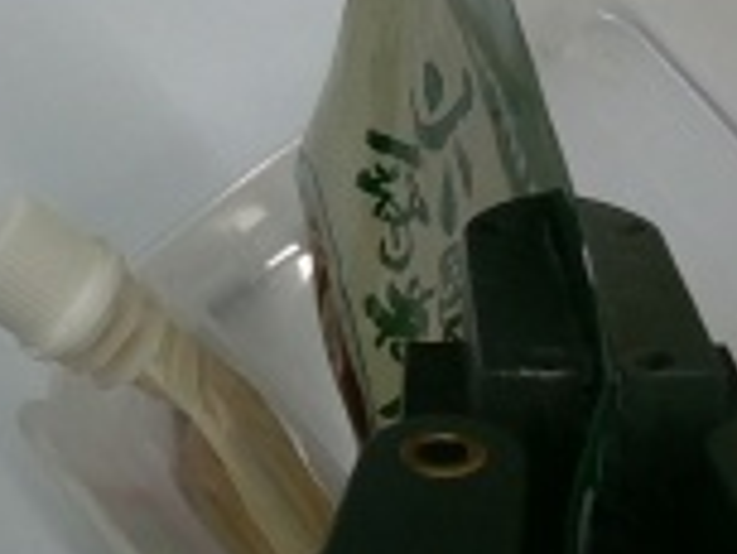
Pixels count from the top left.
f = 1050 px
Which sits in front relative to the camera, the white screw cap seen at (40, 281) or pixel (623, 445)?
Pixel (623, 445)
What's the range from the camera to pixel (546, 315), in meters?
0.092 m
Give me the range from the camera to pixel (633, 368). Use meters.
0.081 m
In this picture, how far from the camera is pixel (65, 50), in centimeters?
32.5 cm
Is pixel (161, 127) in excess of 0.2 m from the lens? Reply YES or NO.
YES
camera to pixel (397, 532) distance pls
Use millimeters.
66 mm
